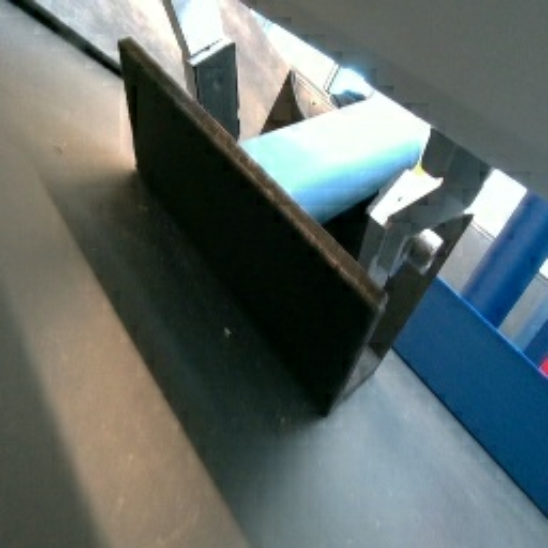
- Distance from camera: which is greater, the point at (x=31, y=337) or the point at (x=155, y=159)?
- the point at (x=155, y=159)
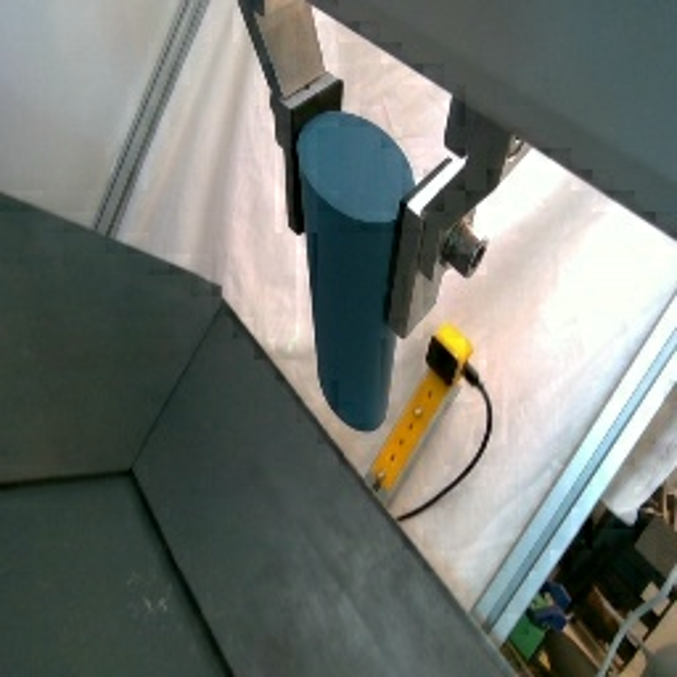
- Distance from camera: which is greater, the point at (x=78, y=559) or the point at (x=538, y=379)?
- the point at (x=538, y=379)
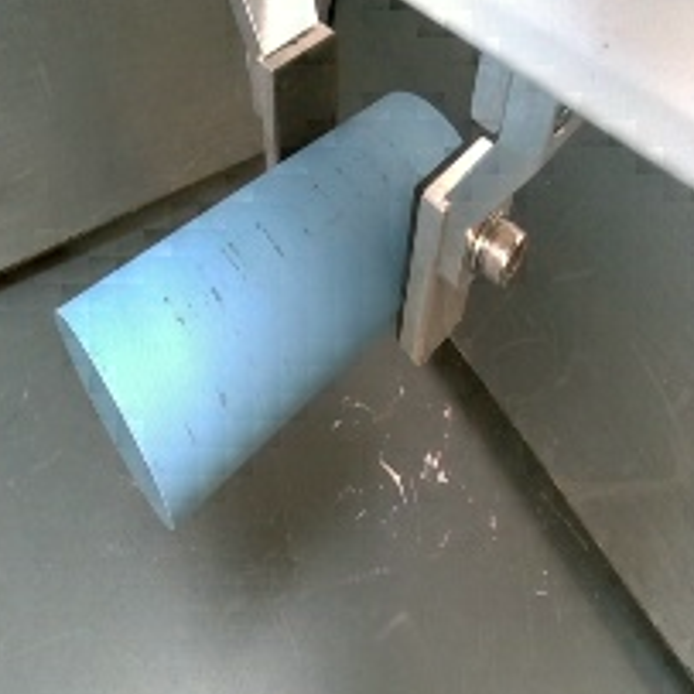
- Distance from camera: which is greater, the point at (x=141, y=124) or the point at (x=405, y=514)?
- the point at (x=141, y=124)
